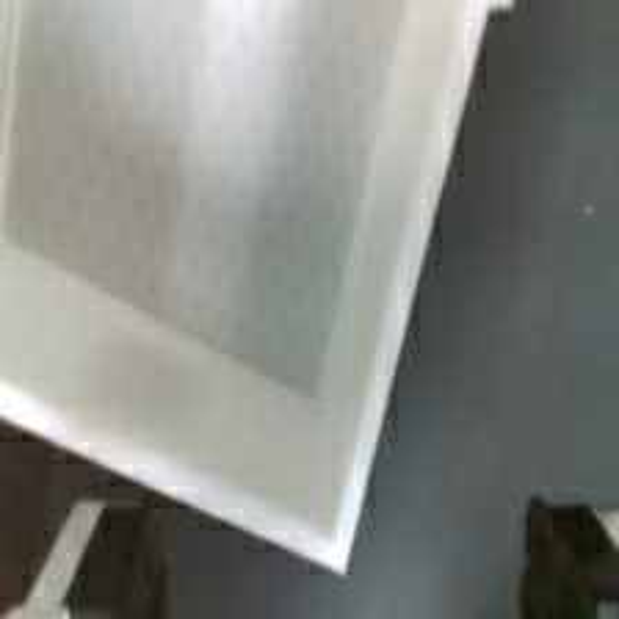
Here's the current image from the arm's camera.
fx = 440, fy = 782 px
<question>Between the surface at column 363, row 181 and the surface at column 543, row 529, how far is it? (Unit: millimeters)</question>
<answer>My estimate is 72 millimeters.</answer>
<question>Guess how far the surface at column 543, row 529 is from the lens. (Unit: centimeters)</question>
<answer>About 7.8 centimeters.</answer>
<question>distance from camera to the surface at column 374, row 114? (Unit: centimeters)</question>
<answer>About 12.6 centimeters from the camera.</answer>
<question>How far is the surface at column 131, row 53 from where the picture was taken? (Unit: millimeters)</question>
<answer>About 119 millimeters from the camera.</answer>
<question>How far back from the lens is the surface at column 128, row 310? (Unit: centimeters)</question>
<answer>Close to 13.0 centimeters.</answer>
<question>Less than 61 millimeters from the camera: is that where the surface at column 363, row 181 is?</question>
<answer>No.</answer>
